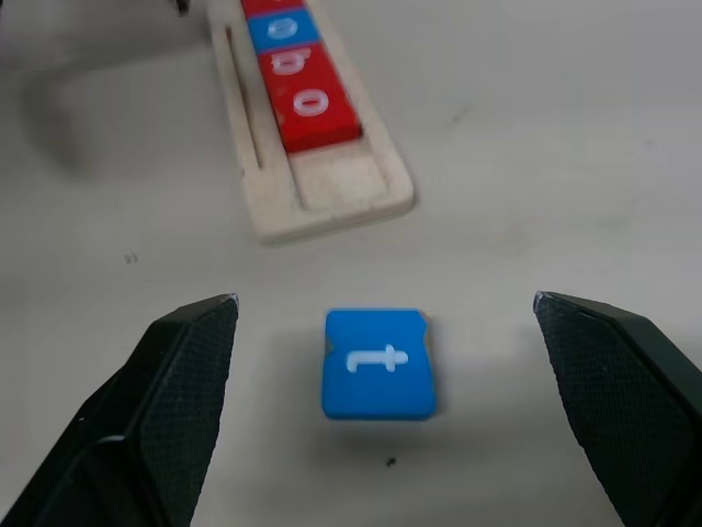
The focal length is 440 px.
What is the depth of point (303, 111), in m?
0.17
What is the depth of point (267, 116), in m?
0.18
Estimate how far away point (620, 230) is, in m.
0.14
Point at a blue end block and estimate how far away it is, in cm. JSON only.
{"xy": [376, 378], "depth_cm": 11.1}
